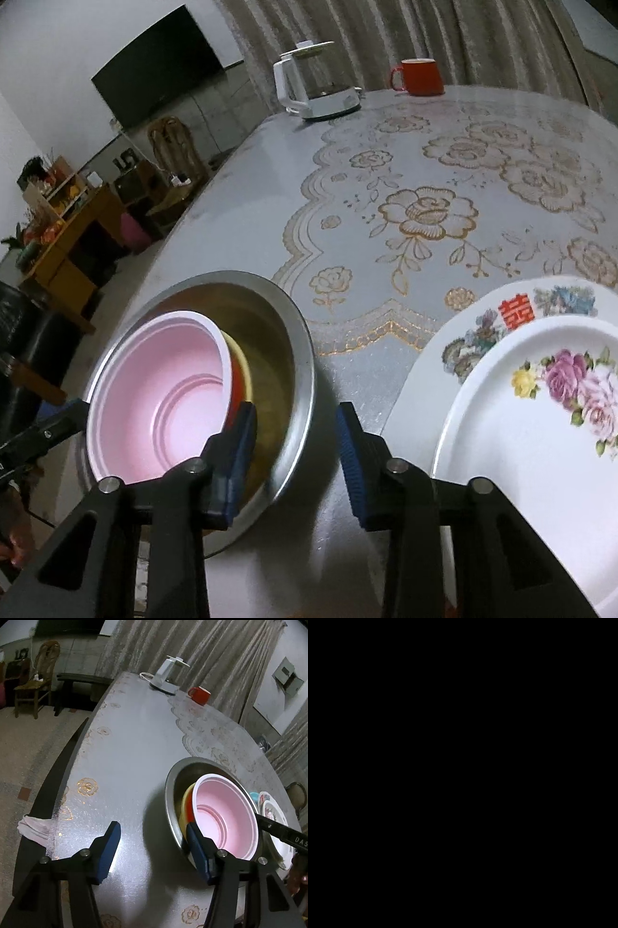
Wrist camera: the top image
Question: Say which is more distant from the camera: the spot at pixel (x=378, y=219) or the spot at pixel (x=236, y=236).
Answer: The spot at pixel (x=236, y=236).

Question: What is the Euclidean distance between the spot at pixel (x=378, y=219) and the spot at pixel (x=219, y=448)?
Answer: 23.2 cm.

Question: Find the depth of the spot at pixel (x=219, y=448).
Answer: 8.3 cm.

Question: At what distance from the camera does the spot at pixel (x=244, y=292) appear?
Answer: 16.8 cm.

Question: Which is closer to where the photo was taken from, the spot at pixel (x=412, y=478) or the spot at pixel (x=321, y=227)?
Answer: The spot at pixel (x=412, y=478).

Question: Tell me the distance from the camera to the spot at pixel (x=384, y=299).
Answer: 19.8 cm.

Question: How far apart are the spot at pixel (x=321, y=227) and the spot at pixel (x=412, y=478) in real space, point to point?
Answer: 23.9 cm.

